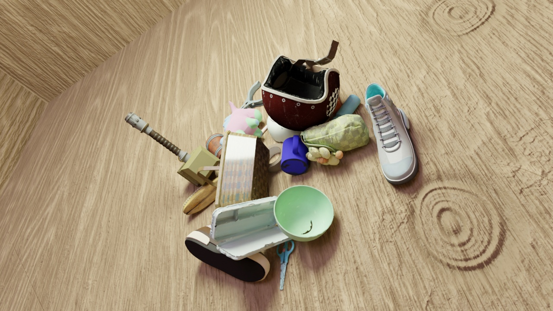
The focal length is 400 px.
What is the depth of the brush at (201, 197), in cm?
131.8
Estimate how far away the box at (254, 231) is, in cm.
100.7
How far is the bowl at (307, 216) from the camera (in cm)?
100.5
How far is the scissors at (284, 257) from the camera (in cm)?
101.1
